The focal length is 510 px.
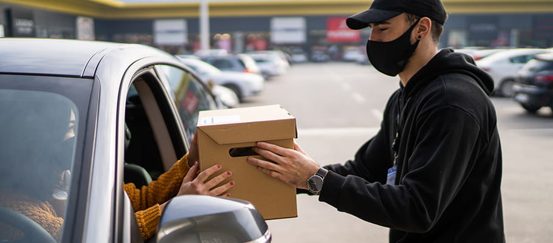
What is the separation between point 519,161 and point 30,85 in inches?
285

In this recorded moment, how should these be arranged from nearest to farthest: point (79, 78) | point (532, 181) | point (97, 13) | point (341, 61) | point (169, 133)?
point (79, 78) → point (169, 133) → point (532, 181) → point (97, 13) → point (341, 61)

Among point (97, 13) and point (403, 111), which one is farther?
point (97, 13)

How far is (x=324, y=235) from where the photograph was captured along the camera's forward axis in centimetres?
462

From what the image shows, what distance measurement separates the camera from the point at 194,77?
388 centimetres

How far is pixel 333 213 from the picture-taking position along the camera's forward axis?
525 centimetres

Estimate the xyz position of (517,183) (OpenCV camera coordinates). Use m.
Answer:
(2.95, 0.76, 6.29)

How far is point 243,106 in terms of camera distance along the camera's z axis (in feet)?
48.4

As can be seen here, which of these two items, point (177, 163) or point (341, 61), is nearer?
point (177, 163)

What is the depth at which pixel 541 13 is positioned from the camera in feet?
135

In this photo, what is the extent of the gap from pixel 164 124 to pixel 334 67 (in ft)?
126

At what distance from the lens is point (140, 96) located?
2.81m

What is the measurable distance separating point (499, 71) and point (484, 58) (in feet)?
6.29

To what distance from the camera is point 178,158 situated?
9.53 ft

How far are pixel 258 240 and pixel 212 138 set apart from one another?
0.46 metres

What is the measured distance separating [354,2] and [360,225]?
37.0 m

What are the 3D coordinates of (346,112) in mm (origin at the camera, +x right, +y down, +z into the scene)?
(1808, -229, 13328)

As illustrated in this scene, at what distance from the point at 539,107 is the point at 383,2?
439 inches

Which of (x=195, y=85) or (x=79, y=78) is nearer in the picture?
(x=79, y=78)

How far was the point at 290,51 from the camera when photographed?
5128cm

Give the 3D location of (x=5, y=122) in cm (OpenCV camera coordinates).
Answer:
(-86, 0, 162)

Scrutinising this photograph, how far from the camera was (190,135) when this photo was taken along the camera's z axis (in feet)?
10.4

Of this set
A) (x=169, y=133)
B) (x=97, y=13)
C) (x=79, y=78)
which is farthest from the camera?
(x=97, y=13)
